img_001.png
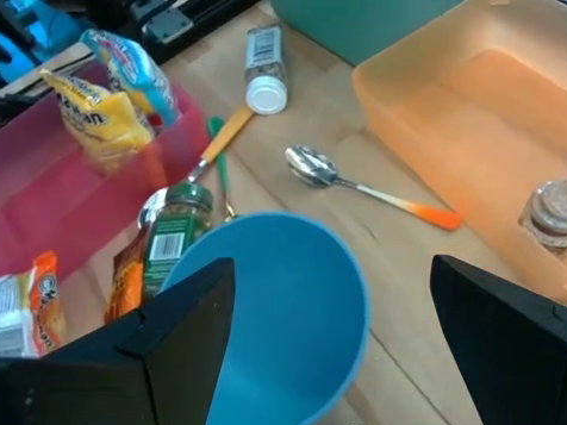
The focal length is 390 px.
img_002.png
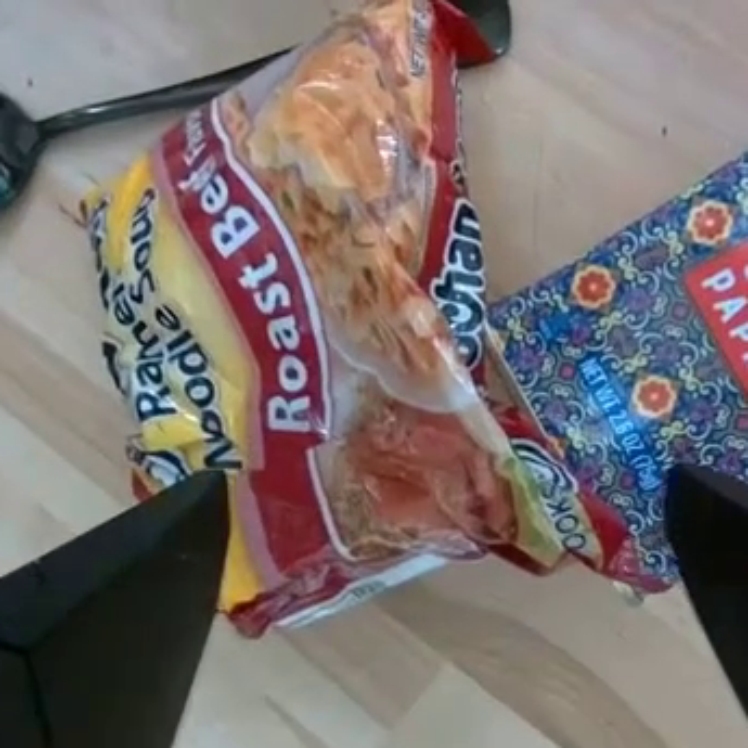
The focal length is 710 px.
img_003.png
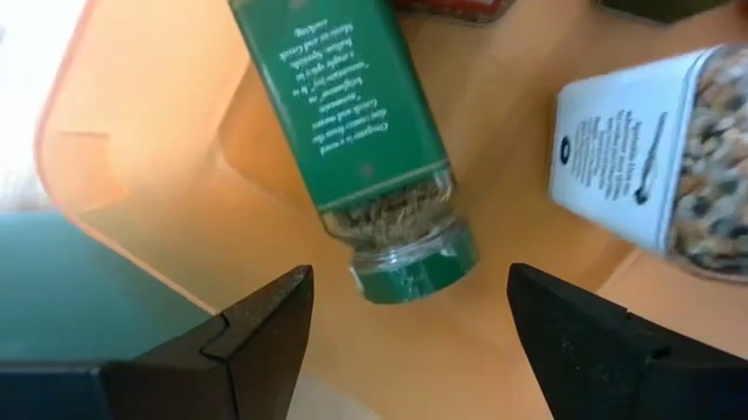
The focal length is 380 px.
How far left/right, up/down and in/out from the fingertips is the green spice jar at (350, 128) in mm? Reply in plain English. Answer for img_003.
About 18 mm to the left, 41 mm up and 16 mm forward.
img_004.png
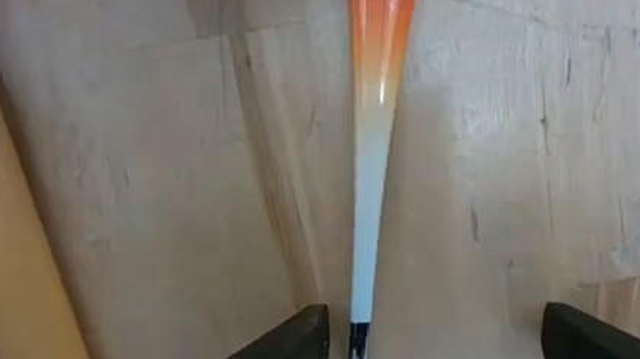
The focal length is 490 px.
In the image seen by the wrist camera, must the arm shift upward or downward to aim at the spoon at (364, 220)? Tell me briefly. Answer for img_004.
The answer is up.
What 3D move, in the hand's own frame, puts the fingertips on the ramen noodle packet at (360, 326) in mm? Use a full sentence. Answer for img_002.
I'd say 17 mm to the left, 21 mm up and 25 mm forward.
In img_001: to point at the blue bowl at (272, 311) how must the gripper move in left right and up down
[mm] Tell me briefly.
Slide 38 mm to the left and 131 mm down.
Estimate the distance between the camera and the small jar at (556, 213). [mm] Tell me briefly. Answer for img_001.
About 255 mm.
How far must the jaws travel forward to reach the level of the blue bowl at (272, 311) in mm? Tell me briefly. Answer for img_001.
Around 169 mm to go.
